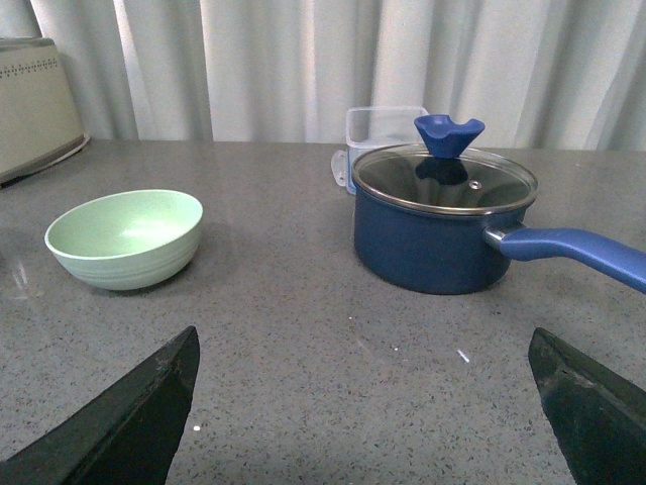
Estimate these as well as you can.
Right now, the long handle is nine inches from the gripper tips.
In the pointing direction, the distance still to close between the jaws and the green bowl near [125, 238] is twelve inches.
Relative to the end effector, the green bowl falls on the left.
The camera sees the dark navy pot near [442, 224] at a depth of thirteen inches.
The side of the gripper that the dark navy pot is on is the right.
